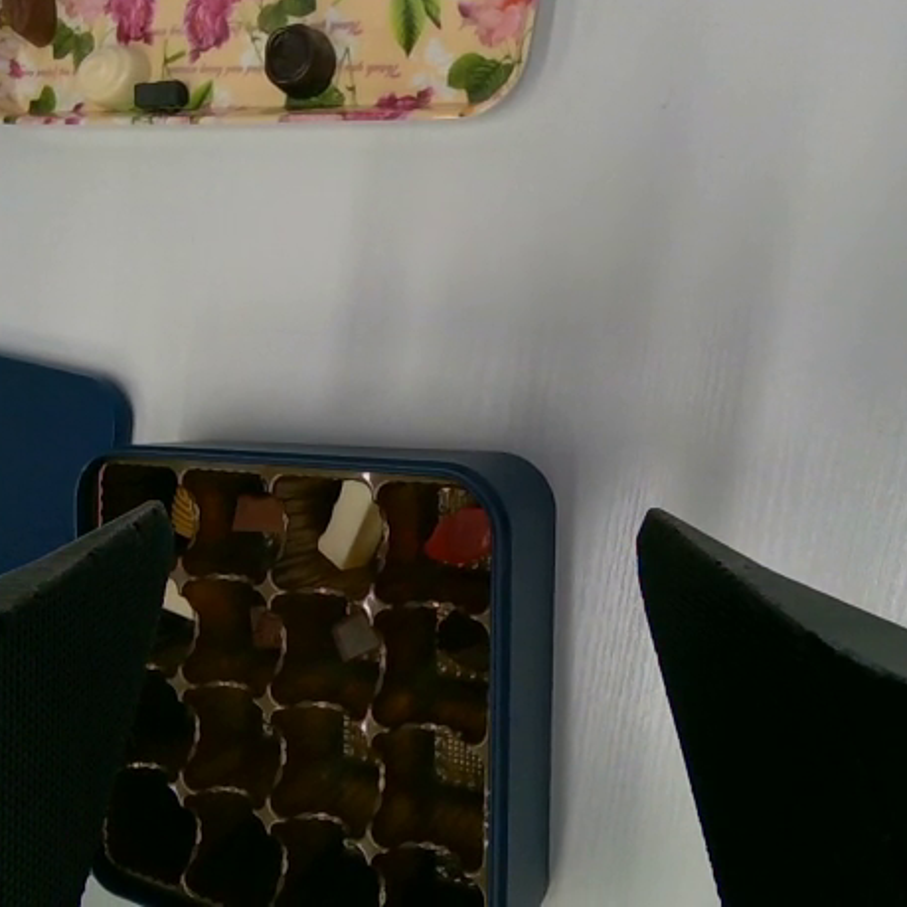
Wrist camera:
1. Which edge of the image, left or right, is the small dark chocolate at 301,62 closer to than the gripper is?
Left.
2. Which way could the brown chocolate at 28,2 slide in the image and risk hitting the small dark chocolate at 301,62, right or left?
Right.
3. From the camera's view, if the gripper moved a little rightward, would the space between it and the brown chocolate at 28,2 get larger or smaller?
Larger.
